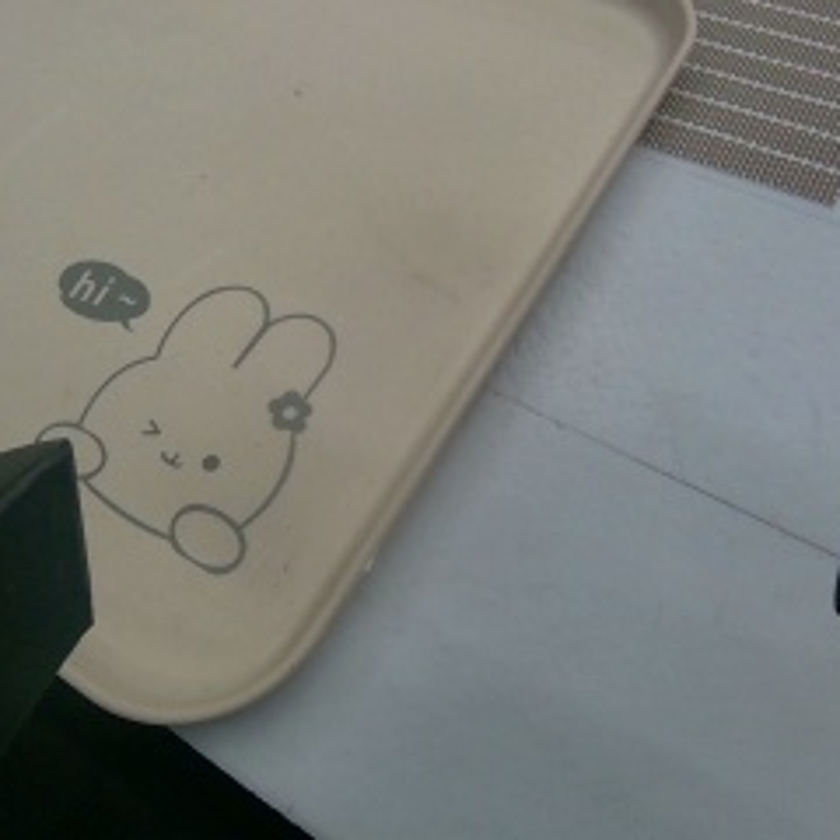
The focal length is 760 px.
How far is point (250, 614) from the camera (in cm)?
17.5
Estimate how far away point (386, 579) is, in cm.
17.7
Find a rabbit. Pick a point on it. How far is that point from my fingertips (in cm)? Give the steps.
Where the fingertips would meet: at (450, 463), depth ~ 11.2 cm
Rabbit: at (190, 428), depth ~ 19.9 cm
Forward = object depth - fingertip depth = 19.9 - 11.2 = 8.7 cm
Right of the fingertips ~ -6.1 cm
Down from the fingertips ~ -0.4 cm
Straight-line distance = sqrt(forward**2 + right**2 + down**2) = sqrt(8.7**2 + (-6.1)**2 + (-0.4)**2) = 10.6 cm
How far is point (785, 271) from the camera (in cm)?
20.5
